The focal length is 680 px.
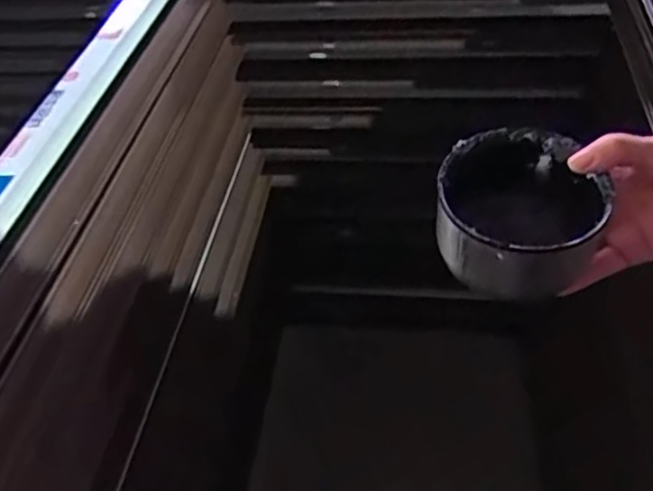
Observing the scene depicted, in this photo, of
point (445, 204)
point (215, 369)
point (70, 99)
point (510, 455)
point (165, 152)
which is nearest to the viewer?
point (445, 204)

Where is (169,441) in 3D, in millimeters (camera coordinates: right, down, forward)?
(-314, 392, 1359)

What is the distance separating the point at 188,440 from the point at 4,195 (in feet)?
3.22

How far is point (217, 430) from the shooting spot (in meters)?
1.42

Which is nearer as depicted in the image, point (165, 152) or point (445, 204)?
point (445, 204)

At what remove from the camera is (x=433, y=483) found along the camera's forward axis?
1.52m

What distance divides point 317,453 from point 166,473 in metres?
0.33

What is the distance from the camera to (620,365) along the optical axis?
155.5 centimetres

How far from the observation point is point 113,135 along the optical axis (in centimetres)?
67.8

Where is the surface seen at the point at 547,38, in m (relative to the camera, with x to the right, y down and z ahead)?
(0.327, -0.305, 1.005)

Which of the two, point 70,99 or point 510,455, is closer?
point 70,99

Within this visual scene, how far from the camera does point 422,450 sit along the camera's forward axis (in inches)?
60.15

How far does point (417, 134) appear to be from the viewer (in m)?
1.18

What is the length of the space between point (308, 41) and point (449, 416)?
89.6 centimetres

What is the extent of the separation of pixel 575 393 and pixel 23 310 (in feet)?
4.38

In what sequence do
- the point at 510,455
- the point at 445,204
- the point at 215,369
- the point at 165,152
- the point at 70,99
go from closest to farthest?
the point at 445,204
the point at 70,99
the point at 165,152
the point at 215,369
the point at 510,455

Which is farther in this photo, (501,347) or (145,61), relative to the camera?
(501,347)

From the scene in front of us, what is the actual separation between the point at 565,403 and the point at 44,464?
1.25 m

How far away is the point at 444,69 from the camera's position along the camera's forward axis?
1.05 m

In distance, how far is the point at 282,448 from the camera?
1.48 meters

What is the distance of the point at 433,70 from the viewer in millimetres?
1056

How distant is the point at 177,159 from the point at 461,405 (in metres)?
0.94

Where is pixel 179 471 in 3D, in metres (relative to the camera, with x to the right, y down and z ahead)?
(-0.300, 0.459, 1.384)
